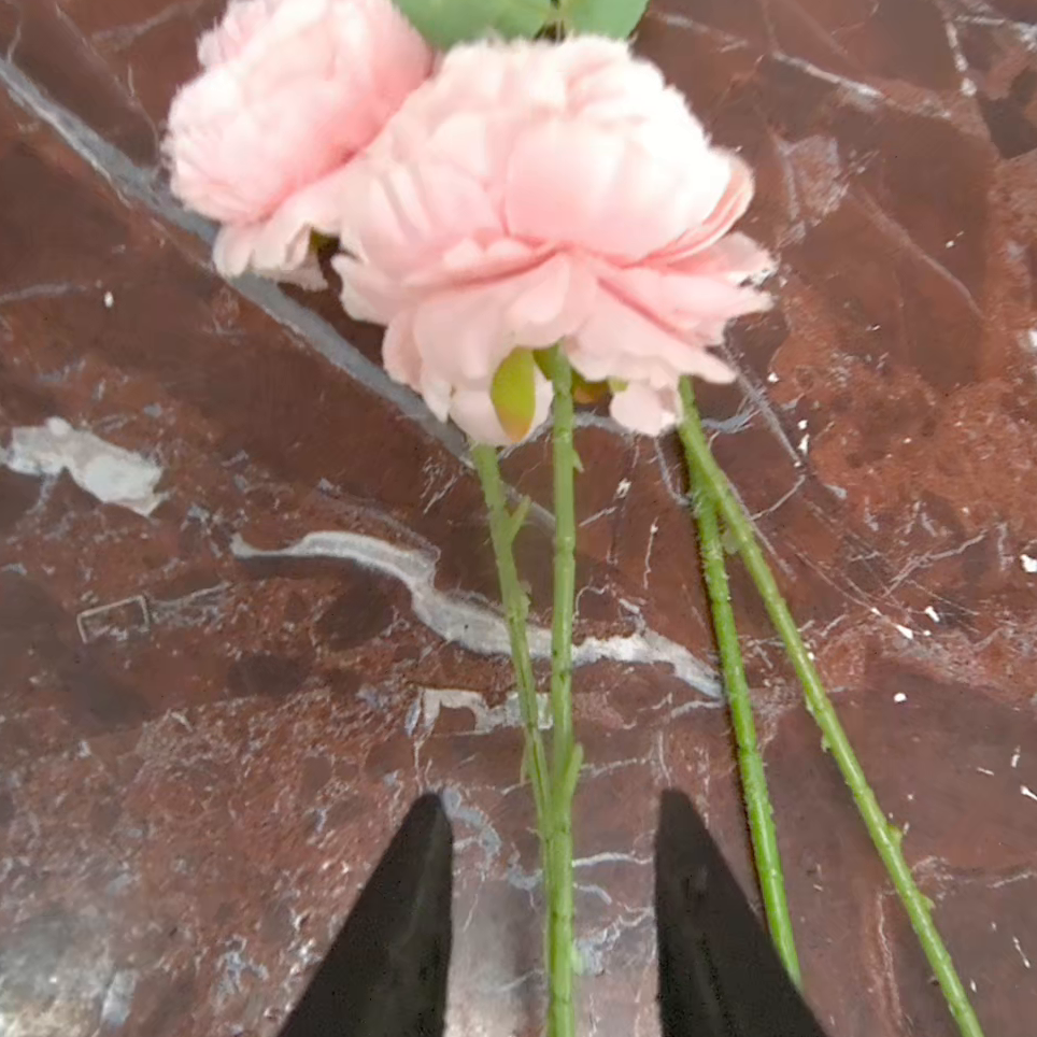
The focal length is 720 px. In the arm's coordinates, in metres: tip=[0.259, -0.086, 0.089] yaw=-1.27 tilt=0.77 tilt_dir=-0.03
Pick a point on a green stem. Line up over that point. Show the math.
Green stem: pixel (709, 476)
Spot straight below the gripper: (440, 744)
Error right in the image ≈ 0.069 m
Error up in the image ≈ 0.060 m
Image right, in the arm's axes = (cos(yaw), sin(yaw)) = (cos(-1.27), sin(-1.27)) = (0.296, -0.955)
Image up, in the arm's axes = (-sin(yaw), cos(yaw)) = (0.955, 0.296)
Move = error right * image right + error up * image up = 0.069 * (0.296, -0.955) + 0.060 * (0.955, 0.296) = (0.078, -0.048) m
Target = tip + move = (0.259, -0.086) + (0.078, -0.048) = (0.337, -0.134) m
Distance to move = sqrt(0.078^2 + (-0.048)^2) = 0.092 m
Lined up to begin with (within 0.02 m)? 0.092 >= 0.02, so no
